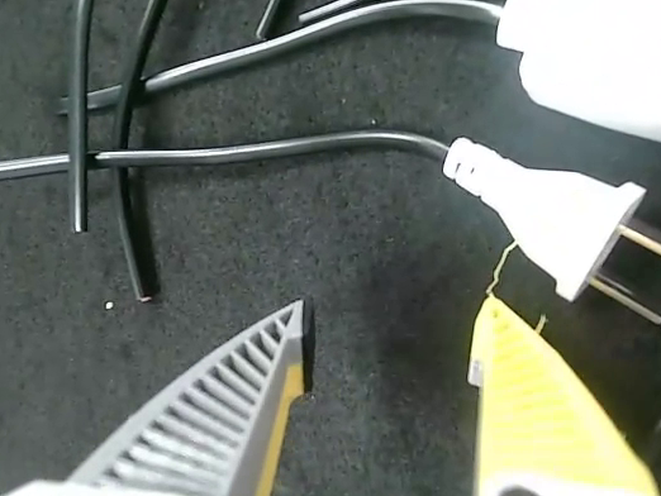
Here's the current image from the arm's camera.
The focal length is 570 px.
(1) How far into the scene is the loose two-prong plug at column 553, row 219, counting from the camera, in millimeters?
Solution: About 111 mm from the camera.
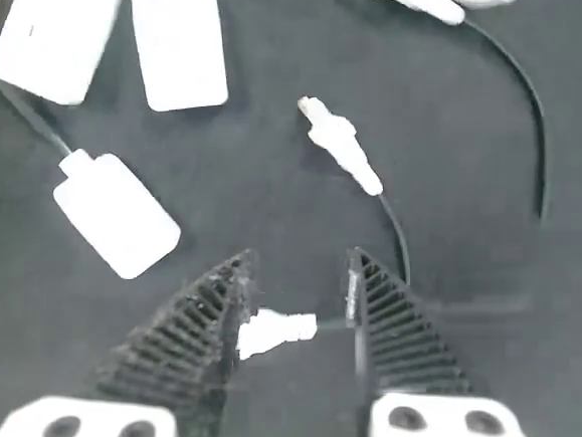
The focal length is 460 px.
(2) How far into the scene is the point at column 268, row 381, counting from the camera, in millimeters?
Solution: About 252 mm from the camera.
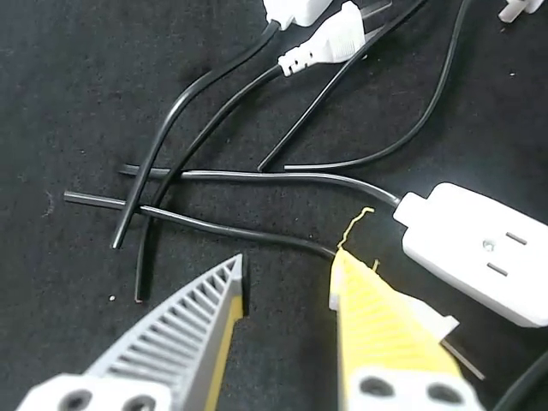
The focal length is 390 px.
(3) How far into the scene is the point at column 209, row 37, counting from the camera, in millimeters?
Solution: About 204 mm from the camera.
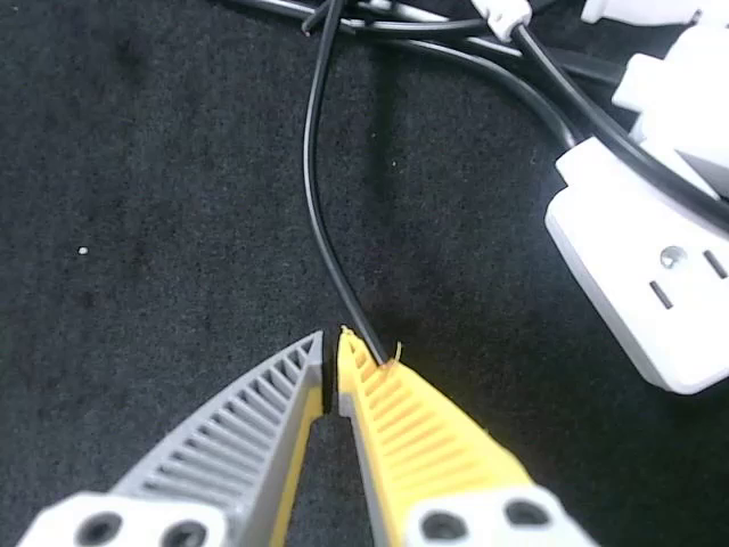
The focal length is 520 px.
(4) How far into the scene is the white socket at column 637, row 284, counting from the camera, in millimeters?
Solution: About 110 mm from the camera.
